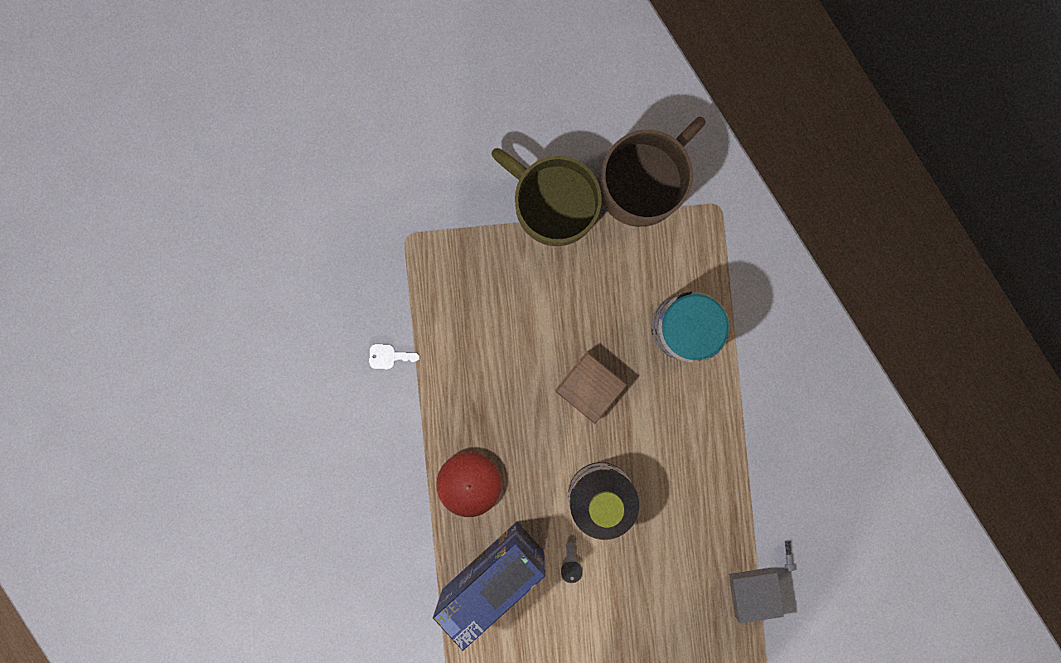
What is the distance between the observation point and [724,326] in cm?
169.0

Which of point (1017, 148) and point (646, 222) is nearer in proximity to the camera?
point (646, 222)

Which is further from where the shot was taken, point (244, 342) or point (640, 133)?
point (244, 342)

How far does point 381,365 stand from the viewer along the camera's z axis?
1820 millimetres

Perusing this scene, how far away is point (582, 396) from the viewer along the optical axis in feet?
5.830

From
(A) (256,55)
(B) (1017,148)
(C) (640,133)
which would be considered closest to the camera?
(C) (640,133)

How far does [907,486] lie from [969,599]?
0.120 m

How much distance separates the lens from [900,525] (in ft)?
5.986

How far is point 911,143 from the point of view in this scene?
8.012 feet

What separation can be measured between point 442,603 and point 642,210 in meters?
0.413

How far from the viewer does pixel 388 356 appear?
71.67 inches

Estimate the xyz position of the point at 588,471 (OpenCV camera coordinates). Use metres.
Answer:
(0.052, 0.126, 1.756)

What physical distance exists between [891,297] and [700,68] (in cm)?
37.5

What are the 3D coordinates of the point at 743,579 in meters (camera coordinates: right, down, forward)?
(0.195, 0.227, 1.783)

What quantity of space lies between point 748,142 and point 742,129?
0.061ft

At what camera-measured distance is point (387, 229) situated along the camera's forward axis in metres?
1.823

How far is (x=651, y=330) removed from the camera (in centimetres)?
182.3
